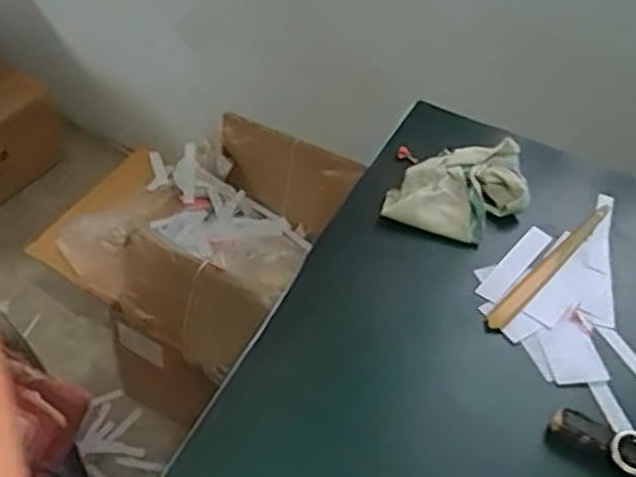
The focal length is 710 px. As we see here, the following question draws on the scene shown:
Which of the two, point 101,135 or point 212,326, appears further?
point 101,135

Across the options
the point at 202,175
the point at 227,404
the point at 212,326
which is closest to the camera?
the point at 227,404

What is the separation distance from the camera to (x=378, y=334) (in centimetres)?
57.5

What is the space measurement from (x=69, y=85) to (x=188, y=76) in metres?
0.326

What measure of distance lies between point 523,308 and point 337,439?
0.202 m

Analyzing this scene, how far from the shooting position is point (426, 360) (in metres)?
0.562

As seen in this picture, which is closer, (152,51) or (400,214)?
(400,214)

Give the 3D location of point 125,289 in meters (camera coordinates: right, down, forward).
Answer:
(-0.289, 0.076, 1.069)

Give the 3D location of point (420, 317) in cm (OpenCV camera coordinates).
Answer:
(8.5, 6.5, 59.1)

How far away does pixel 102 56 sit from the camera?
1.622m

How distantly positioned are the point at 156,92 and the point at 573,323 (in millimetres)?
1223

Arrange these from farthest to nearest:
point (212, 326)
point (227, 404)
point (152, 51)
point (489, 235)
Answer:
point (152, 51) → point (212, 326) → point (489, 235) → point (227, 404)

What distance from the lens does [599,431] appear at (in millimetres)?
520

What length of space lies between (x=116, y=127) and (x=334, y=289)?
1216 millimetres

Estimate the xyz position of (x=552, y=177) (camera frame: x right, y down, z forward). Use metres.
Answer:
(0.251, -0.065, 0.765)

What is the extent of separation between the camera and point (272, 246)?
122.9 cm

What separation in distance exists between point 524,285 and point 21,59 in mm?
1435

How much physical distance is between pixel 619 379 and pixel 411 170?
0.851ft

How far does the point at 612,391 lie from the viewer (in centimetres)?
56.1

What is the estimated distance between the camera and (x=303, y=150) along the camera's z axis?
47.24 inches

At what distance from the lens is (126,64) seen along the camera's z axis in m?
1.603

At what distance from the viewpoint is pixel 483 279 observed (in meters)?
0.624

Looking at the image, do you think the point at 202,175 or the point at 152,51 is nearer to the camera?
the point at 202,175
